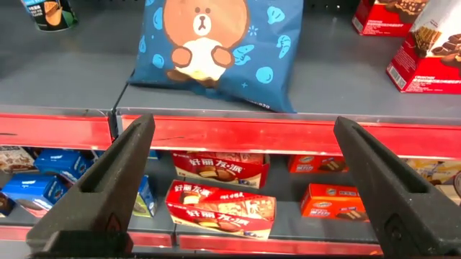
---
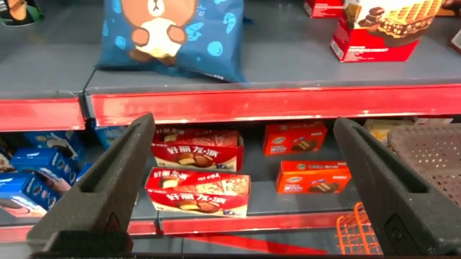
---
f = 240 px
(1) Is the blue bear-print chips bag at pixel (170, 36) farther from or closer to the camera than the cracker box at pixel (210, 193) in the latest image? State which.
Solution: closer
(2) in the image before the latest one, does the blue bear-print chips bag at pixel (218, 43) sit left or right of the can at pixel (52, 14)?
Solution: right
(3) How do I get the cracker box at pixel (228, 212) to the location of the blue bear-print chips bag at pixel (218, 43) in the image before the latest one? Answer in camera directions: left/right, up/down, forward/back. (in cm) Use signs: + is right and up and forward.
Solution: (-0.6, 24.5, -27.1)
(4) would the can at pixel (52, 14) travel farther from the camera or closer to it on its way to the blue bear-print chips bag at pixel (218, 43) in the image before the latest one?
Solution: closer
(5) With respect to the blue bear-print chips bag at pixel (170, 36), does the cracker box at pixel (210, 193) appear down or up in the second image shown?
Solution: down
